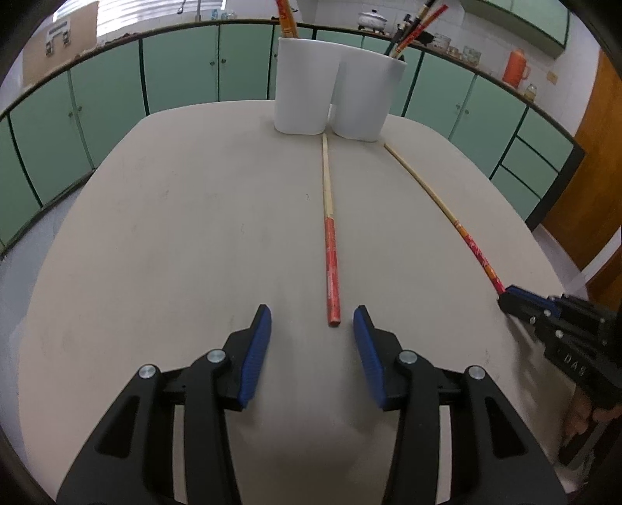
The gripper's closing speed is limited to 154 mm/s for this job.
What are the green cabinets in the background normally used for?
They are normally used for storing kitchen items.
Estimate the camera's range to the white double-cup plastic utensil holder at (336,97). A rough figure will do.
9 in
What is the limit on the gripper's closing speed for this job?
154 mm/s
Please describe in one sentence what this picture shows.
A black gripper with blue pads is positioned over a pale table bearing thin sticks with red ends and white containers, while a second gripper holds one of the sticks in a kitchen with green cabinets.
